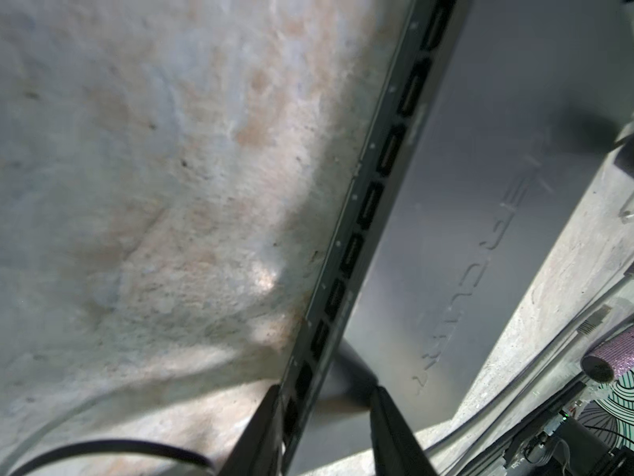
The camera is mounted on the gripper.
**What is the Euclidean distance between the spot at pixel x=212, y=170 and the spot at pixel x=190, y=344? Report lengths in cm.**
4.9 centimetres

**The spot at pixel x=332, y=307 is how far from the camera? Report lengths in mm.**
78 millimetres

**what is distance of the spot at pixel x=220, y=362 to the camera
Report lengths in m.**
0.088 metres

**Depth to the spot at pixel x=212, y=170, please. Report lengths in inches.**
2.6 inches

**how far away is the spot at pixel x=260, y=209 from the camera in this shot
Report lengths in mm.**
75 millimetres

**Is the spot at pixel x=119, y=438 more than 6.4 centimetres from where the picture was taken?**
yes

